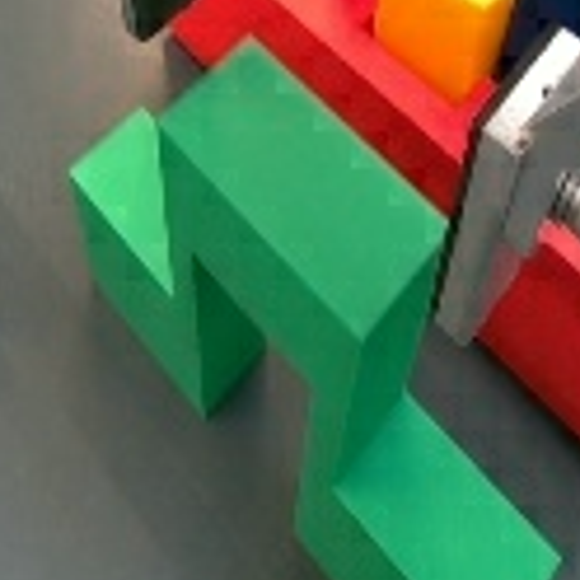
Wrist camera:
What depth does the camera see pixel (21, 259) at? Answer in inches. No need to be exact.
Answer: 10 inches
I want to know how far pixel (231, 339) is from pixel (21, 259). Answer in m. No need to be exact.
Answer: 0.09 meters
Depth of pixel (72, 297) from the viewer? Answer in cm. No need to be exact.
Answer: 26 centimeters
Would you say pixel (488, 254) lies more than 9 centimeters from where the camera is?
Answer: yes
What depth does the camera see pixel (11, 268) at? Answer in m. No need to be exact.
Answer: 0.26 meters
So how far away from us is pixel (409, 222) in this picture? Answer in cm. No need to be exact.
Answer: 15 centimeters
